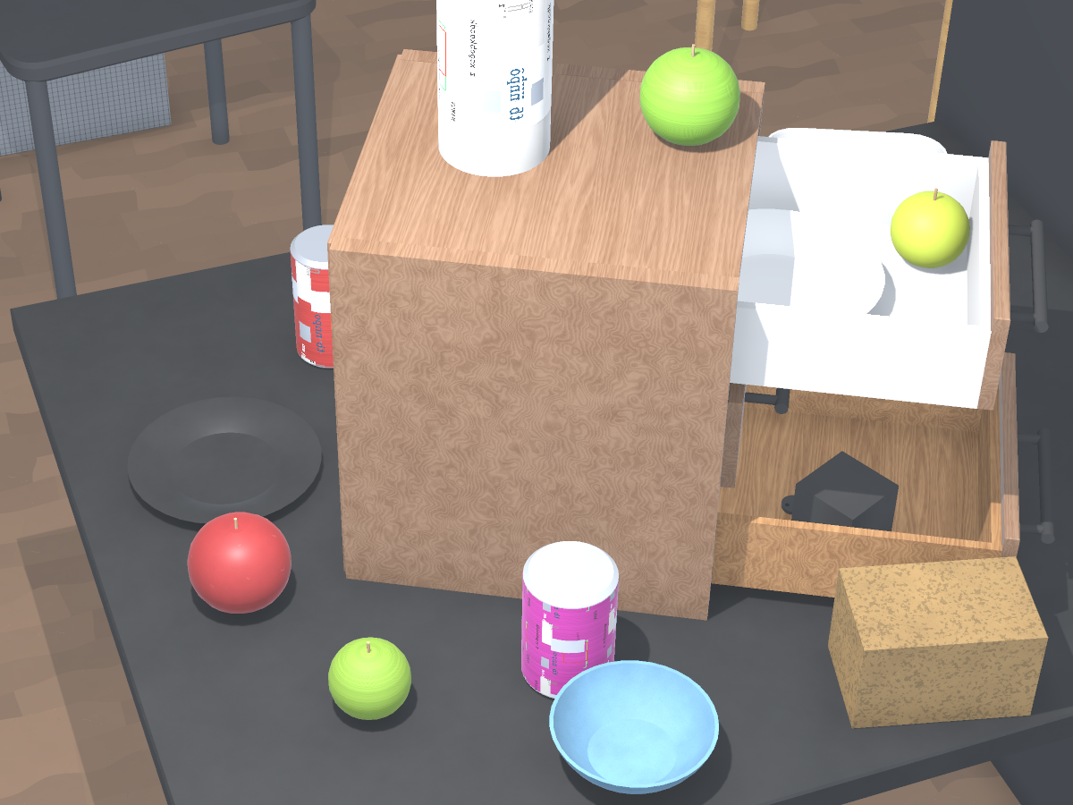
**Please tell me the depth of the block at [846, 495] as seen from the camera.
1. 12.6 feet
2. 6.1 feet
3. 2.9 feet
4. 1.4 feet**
2

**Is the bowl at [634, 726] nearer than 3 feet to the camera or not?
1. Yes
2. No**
2

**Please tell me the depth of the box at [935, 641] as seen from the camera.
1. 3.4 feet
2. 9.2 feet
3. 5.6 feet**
3

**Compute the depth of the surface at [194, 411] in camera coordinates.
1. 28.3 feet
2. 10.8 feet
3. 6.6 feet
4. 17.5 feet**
3

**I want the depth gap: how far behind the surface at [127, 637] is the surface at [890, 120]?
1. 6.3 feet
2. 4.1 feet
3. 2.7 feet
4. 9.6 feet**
1

